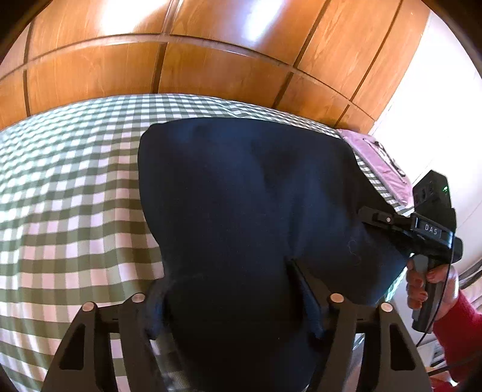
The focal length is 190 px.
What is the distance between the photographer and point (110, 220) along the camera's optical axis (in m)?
0.143

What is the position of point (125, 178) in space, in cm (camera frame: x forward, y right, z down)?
(17.8, -12.4, -3.4)

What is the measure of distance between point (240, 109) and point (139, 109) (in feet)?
0.762

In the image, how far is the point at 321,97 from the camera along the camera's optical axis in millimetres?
570

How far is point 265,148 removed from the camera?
17.4cm

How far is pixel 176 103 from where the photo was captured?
319 millimetres

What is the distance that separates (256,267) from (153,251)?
3.46 inches

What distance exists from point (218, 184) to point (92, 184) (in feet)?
0.490

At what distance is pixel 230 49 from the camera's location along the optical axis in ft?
1.130

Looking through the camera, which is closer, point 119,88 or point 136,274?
point 136,274

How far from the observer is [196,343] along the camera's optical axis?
0.250 ft

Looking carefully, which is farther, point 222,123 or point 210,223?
point 222,123

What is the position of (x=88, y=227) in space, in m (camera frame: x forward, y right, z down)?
(0.131, -0.138, 0.017)

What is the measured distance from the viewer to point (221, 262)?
106 mm

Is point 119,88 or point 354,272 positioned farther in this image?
point 119,88

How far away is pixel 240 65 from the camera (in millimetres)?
395

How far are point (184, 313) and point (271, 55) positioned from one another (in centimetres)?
59.3
